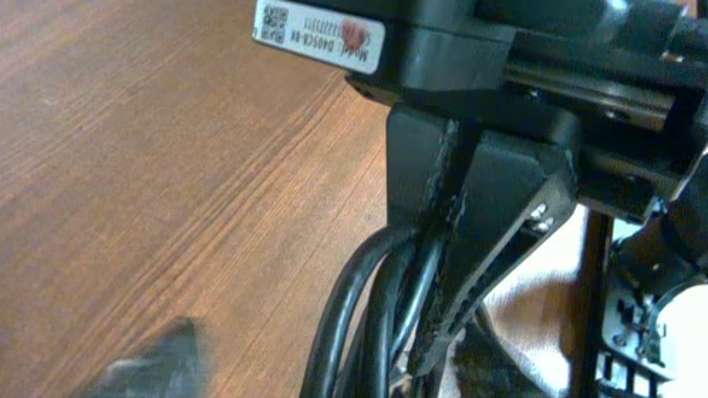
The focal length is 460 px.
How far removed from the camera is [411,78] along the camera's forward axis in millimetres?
74

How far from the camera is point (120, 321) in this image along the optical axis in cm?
33.8

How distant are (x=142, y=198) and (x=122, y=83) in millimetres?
144

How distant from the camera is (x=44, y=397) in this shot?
30.1cm

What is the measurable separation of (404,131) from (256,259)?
0.286 metres

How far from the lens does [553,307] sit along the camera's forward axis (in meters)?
0.443

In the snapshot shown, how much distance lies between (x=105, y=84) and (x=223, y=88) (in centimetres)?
11.7

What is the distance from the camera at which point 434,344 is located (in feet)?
0.462

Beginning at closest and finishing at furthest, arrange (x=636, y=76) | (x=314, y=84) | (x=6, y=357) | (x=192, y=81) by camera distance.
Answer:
(x=636, y=76)
(x=6, y=357)
(x=192, y=81)
(x=314, y=84)

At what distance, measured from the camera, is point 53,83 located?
0.439 m

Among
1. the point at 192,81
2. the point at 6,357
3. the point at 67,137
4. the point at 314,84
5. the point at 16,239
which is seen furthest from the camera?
the point at 314,84

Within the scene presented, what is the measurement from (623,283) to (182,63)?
1.636 ft

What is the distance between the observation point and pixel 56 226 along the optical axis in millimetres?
364

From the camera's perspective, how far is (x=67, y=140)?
40.9cm

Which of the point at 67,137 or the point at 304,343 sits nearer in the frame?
the point at 304,343

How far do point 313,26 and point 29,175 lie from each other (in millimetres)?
406

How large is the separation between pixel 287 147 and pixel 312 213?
0.264 ft

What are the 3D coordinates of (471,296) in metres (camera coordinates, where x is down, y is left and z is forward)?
(0.031, -0.038, 0.151)

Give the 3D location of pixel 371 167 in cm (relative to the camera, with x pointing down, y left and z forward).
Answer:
(-3.4, -1.8, 48.1)

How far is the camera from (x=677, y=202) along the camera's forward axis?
387mm

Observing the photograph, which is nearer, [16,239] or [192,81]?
[16,239]

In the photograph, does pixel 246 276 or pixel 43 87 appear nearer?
pixel 246 276

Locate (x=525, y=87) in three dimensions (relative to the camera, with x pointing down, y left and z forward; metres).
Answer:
(-0.029, -0.045, 0.121)
